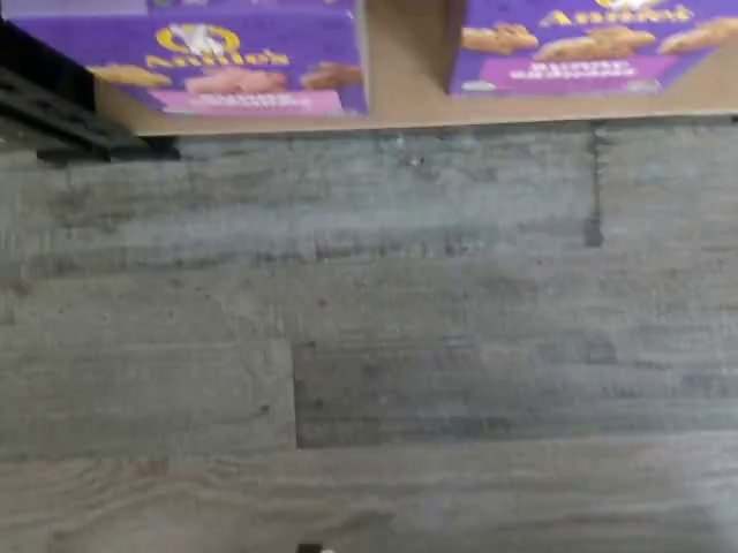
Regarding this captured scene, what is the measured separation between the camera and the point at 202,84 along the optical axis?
0.366 metres

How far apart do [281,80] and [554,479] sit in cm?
35.7

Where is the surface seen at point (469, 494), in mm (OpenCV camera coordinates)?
(70, 158, 535)

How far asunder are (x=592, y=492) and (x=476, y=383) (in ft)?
0.390

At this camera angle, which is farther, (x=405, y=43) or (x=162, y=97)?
(x=405, y=43)

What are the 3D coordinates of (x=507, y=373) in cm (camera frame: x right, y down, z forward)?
(9.9, 6.5, 53.3)

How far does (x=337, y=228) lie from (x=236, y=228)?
0.258 ft

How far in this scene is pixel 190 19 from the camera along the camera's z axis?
10.84 inches

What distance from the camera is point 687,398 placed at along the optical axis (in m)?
0.527

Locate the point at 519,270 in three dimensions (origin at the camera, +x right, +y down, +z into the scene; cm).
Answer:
(10.8, -1.4, 53.3)

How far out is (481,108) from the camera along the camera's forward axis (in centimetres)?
46.6

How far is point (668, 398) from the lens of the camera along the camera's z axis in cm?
52.8

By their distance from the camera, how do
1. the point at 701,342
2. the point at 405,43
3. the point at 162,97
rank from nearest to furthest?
the point at 162,97 → the point at 405,43 → the point at 701,342

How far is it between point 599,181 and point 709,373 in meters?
0.167

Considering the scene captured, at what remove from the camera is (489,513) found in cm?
53.4

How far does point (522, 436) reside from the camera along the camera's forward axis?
0.533 m

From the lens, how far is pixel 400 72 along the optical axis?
0.466 meters

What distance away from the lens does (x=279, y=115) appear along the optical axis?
0.453 metres

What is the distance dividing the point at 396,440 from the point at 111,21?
0.364 meters

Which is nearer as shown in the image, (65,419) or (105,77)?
(105,77)

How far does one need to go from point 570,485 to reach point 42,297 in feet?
1.425

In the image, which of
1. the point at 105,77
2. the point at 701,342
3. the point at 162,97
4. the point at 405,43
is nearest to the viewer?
the point at 105,77

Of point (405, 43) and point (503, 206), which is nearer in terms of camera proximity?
point (405, 43)
